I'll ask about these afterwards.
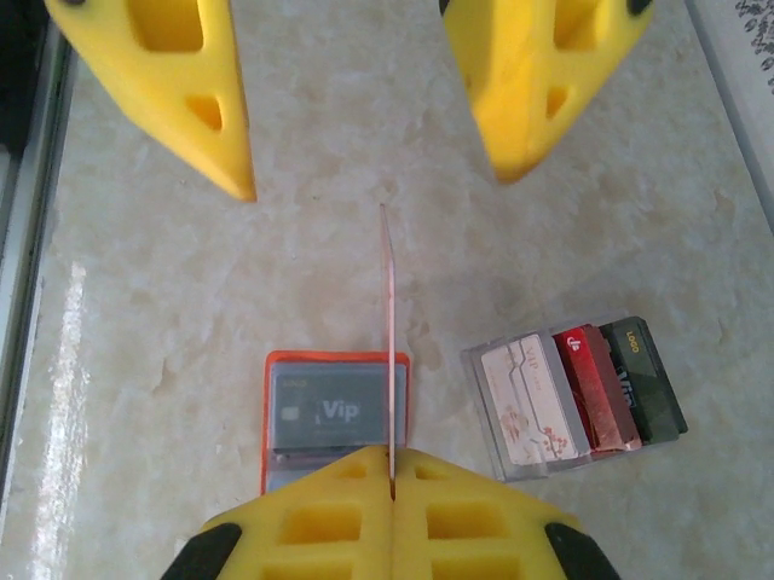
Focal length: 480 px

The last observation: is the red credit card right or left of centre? right
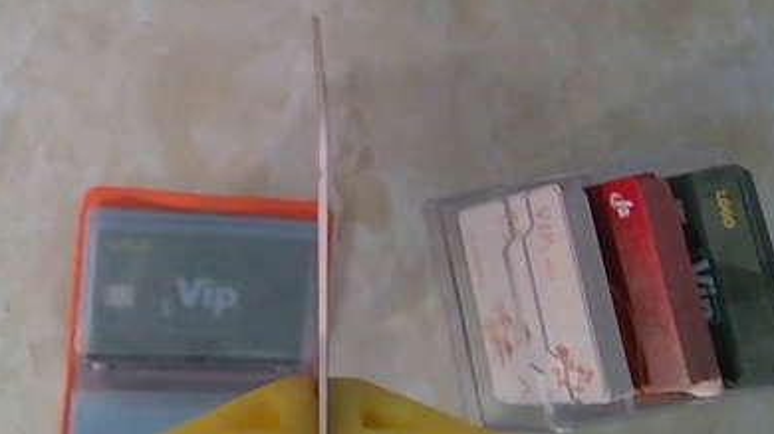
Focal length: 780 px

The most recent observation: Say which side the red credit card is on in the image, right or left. right
